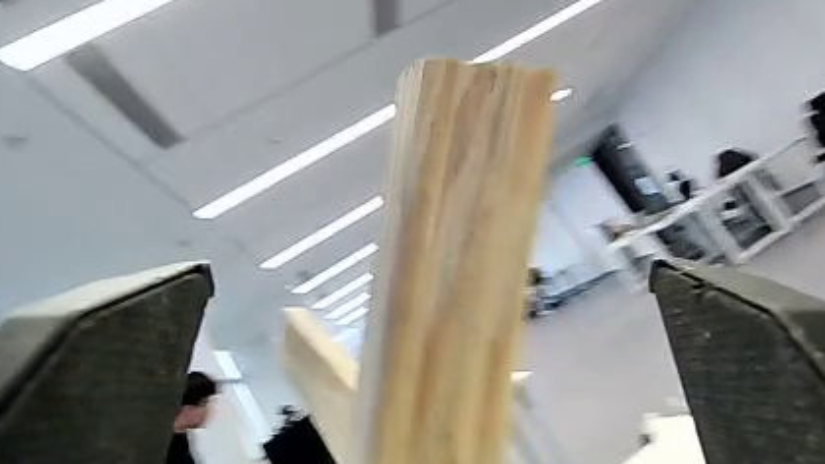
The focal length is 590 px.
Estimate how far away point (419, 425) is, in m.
0.090
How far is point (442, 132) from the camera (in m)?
0.096
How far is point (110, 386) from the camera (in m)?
0.071
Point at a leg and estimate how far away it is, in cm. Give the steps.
Location: (444, 376)
Edge pixels: (359, 368), (509, 389)
Apparent span = √((509 - 359)² + (389 - 368)²) = 151 px
True span ≈ 2.4 cm
Distance from the camera = focal length × true span / apparent span = 590 × 2.4 / 151 = 9.4 cm
